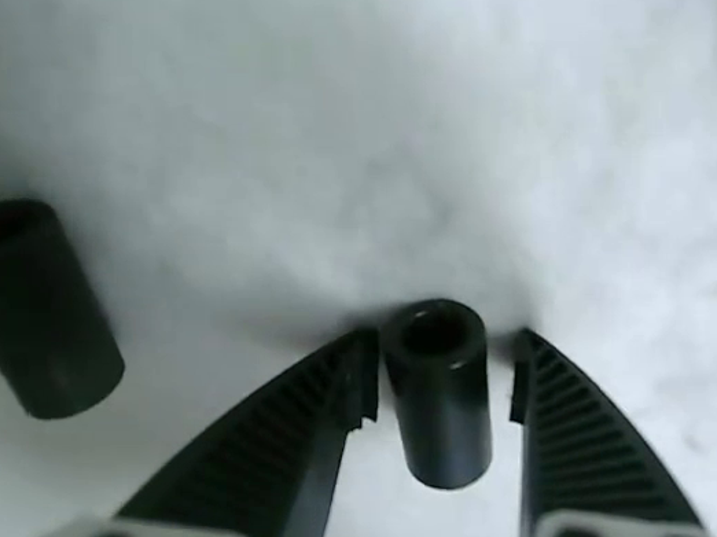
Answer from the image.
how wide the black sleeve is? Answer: ~1.8 cm
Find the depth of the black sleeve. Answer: ~11.9 cm
